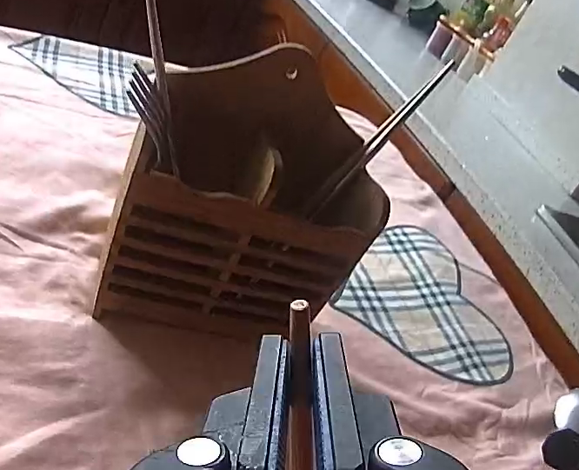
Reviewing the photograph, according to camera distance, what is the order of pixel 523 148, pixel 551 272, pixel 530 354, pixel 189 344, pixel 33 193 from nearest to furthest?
pixel 189 344, pixel 33 193, pixel 530 354, pixel 551 272, pixel 523 148

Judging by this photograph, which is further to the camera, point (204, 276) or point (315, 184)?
point (315, 184)

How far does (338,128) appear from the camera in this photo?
13.16 inches

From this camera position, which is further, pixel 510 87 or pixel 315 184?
pixel 510 87

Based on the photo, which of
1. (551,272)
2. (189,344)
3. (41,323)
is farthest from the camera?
(551,272)

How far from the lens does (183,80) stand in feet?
0.976

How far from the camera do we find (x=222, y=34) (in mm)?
1406

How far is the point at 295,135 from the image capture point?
32.9 cm

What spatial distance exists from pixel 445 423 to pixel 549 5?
0.923 metres

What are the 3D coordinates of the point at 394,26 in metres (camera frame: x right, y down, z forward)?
(0.275, -0.546, 1.318)

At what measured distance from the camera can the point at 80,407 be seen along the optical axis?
0.889 ft

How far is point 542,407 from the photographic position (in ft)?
1.463

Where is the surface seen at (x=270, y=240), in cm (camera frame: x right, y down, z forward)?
(-1.1, 0.3, 30.4)

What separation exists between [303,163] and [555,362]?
0.405m

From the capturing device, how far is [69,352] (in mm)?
293

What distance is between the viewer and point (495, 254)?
643 millimetres

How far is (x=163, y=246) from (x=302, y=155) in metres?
0.105

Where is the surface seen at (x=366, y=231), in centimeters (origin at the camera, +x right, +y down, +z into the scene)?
(4.5, -0.2, 31.5)

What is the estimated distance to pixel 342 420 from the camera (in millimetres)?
92

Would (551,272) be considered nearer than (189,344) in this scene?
No

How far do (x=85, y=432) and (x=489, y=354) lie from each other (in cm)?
36.8

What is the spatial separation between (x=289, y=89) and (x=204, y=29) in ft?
3.901

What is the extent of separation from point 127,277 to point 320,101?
0.518ft
